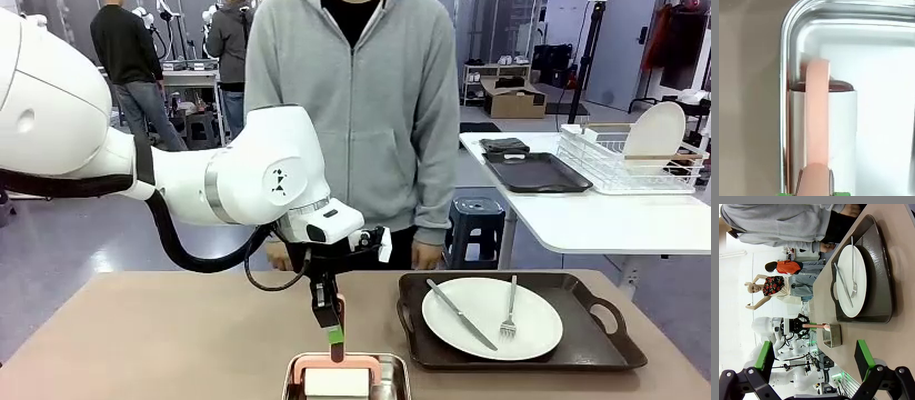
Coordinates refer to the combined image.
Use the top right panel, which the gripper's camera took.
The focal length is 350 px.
Query: Quick one: depth of the pink handle at <817, 127> in cm? Return JSON.
Result: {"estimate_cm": 17.3}
Query: Need depth of the point at <817, 90> from the camera. I need it in cm. Return JSON.
Result: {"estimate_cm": 17.8}
Query: Is distance camera to the point at <823, 7> smaller than 10 centimetres? Return JSON.
Result: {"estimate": false}
Query: What's the camera's distance to the point at <755, 95> in cm? Return JSON.
Result: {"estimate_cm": 24.2}
Query: Camera distance of the point at <740, 163> in cm? Return JSON.
Result: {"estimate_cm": 24.6}
Query: What's the camera depth reading for the point at <736, 37> in cm? Return JSON.
Result: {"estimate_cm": 23.6}
